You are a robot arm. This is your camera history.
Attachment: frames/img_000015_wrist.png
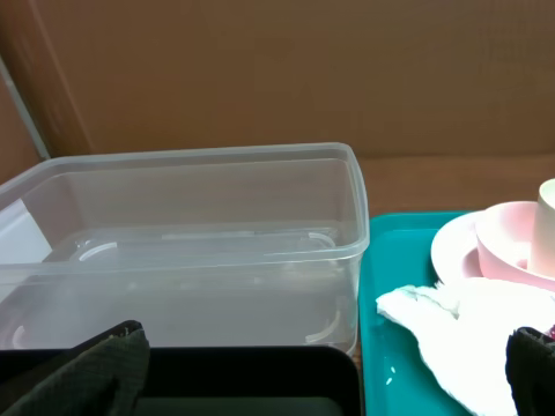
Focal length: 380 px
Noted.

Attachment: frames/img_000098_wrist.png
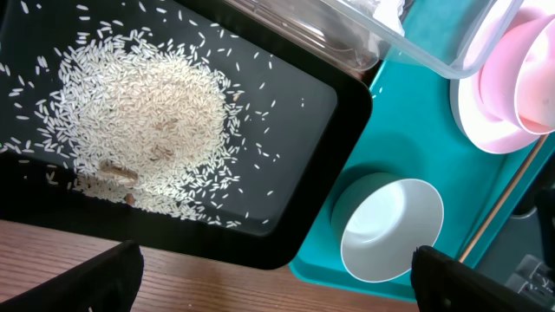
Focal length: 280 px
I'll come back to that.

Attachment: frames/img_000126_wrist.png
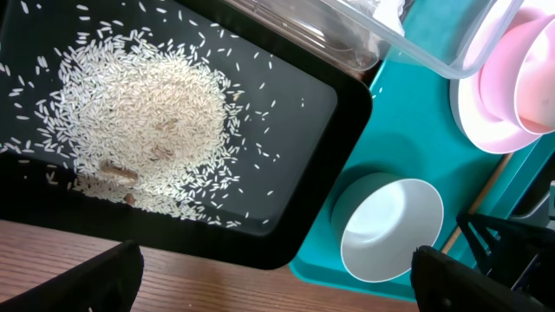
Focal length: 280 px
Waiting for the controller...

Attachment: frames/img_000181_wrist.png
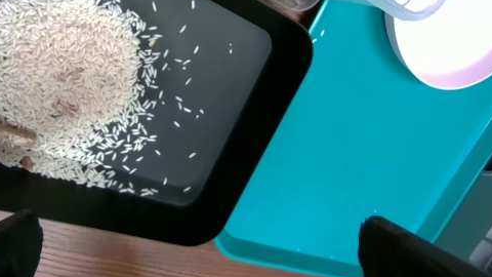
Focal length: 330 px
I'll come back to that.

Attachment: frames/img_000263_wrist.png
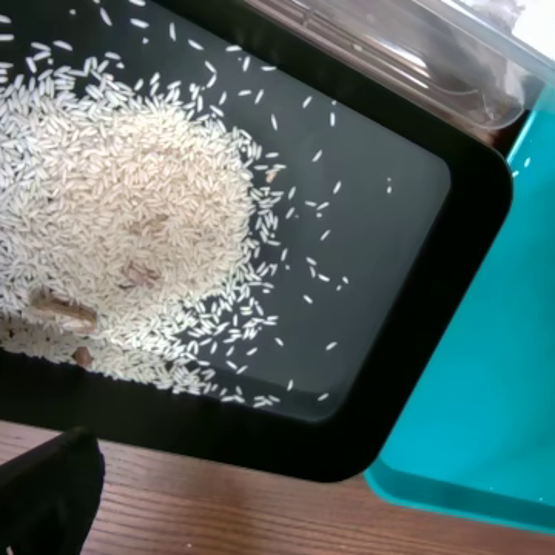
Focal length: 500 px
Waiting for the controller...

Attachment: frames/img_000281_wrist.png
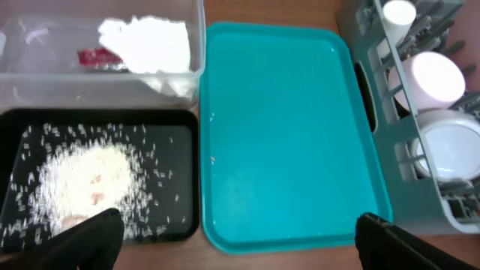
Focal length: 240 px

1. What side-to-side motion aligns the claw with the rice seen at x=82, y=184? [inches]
Left 8.9 inches.
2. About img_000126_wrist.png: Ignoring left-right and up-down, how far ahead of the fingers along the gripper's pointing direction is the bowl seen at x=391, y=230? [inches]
Approx. 7.6 inches.
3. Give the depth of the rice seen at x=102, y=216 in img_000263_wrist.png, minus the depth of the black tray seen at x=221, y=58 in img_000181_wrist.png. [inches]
-1.5 inches.
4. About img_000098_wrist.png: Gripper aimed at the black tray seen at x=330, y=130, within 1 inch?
No.
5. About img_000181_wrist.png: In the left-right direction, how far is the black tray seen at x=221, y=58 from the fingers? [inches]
Right 0.6 inches.
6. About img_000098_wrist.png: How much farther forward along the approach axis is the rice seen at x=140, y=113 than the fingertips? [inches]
Approx. 5.6 inches.
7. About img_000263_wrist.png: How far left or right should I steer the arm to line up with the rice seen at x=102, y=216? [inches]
Left 4.2 inches.
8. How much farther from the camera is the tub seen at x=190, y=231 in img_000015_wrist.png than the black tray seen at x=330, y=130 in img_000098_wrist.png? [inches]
6.1 inches.
